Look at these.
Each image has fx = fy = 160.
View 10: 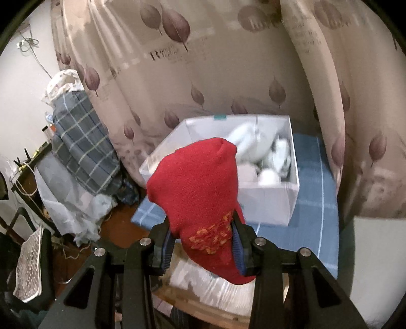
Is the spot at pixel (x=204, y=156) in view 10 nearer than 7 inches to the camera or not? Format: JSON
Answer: {"value": true}
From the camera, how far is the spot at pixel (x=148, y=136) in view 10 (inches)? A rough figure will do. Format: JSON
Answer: {"value_in": 26}
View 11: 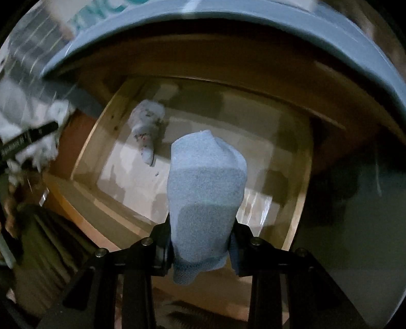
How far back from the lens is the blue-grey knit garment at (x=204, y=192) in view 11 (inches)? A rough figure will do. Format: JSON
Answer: {"value_in": 3}
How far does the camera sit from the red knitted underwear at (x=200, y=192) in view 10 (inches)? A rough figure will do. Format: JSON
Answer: {"value_in": 3}
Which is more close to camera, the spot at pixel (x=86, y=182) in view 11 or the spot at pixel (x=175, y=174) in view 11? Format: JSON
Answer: {"value": "spot at pixel (x=175, y=174) in view 11"}
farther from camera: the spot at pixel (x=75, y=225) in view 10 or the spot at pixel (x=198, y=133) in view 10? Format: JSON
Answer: {"value": "spot at pixel (x=75, y=225) in view 10"}
